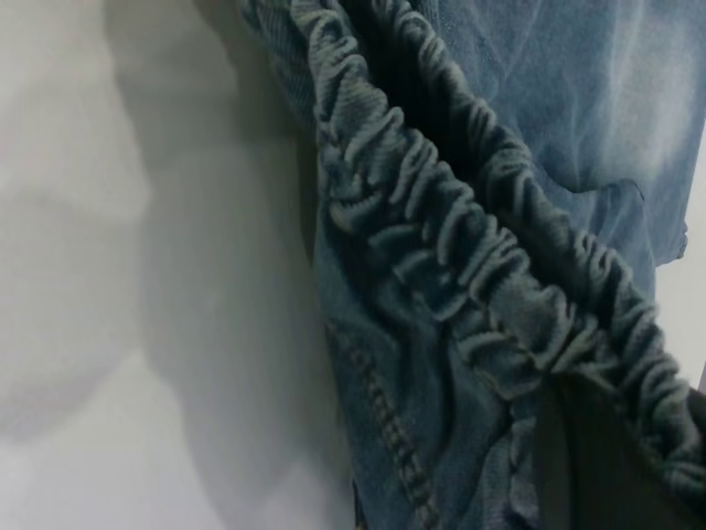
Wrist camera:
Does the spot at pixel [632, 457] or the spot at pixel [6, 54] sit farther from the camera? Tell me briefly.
The spot at pixel [6, 54], it's more distant.
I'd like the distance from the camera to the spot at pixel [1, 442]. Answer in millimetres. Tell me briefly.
Somewhere near 181mm.
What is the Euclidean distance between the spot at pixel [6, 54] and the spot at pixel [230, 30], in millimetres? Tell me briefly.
My estimate is 67mm.
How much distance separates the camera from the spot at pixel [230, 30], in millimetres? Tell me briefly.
Its depth is about 208mm.
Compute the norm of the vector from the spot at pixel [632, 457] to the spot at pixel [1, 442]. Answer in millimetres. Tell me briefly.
About 159mm, straight-line.
